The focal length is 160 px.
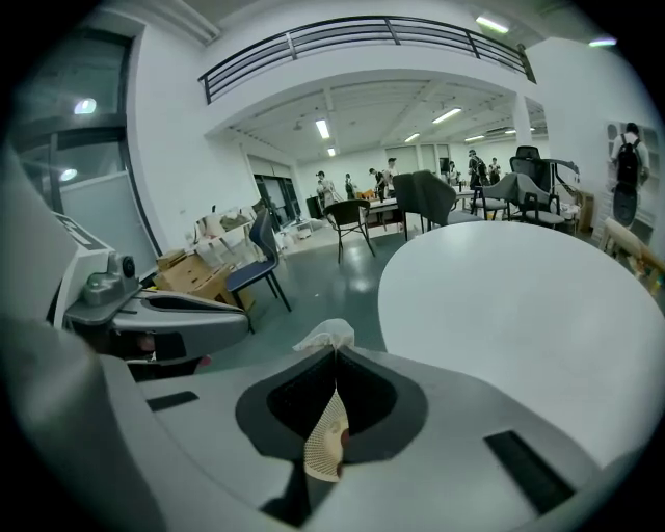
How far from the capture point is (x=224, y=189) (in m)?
2.255

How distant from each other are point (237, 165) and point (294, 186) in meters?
2.985

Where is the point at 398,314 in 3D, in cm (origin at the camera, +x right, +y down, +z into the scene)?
(7.0, 5.0, 16.2)

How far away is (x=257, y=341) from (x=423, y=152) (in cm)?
717.0

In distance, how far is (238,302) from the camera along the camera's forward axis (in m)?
1.044

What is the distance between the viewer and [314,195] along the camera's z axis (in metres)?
5.624

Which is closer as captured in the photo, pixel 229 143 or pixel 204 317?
pixel 204 317

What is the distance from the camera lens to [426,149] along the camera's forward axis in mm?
4537

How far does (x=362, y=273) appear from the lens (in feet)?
5.126

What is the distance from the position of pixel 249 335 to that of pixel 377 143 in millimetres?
6648

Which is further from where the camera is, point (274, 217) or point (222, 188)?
point (274, 217)

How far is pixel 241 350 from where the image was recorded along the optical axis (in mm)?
1016

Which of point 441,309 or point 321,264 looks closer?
point 441,309

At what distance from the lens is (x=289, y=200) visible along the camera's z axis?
5202 mm

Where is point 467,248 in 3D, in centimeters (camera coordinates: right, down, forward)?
(23.4, -3.5, 22.9)

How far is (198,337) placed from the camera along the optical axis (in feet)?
0.293

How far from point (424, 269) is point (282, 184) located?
596.8 cm

